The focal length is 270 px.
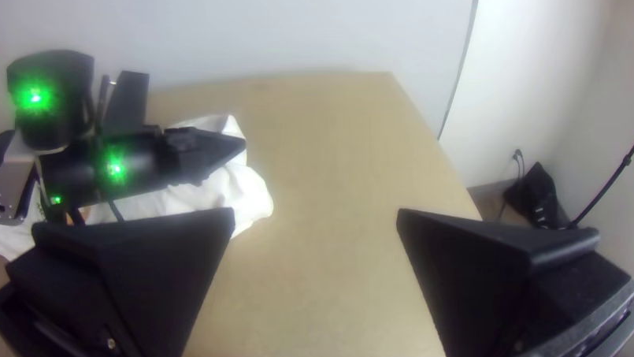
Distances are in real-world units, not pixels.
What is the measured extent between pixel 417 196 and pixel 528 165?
55.77 inches

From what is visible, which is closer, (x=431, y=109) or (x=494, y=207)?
(x=431, y=109)

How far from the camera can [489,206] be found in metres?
1.35

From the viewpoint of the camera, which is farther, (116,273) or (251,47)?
(251,47)

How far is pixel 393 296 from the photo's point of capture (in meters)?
0.28

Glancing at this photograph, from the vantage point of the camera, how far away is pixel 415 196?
368mm

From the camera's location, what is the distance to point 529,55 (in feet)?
2.33

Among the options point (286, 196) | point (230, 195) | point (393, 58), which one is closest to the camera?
point (230, 195)

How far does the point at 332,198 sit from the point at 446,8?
0.65 meters

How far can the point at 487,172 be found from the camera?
1.23 meters

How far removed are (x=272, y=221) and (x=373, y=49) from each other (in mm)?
577

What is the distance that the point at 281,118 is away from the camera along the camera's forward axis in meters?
0.48

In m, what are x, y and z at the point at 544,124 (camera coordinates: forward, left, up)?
(1.001, -1.170, 0.234)

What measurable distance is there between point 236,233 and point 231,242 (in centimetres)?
1.3

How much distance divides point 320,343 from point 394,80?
1.803ft

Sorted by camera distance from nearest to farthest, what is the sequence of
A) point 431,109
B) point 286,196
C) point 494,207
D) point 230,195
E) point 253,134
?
1. point 230,195
2. point 286,196
3. point 253,134
4. point 431,109
5. point 494,207

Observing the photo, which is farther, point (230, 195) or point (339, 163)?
point (339, 163)

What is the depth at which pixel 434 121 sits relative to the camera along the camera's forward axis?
91.8cm

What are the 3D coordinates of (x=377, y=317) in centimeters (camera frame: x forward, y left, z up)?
(26.2, -6.5, -15.4)

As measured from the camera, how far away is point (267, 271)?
0.985 ft

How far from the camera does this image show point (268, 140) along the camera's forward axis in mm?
446

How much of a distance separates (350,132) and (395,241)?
0.21 meters

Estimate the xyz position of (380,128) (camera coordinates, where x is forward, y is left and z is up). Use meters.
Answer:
(0.466, -0.112, 0.088)
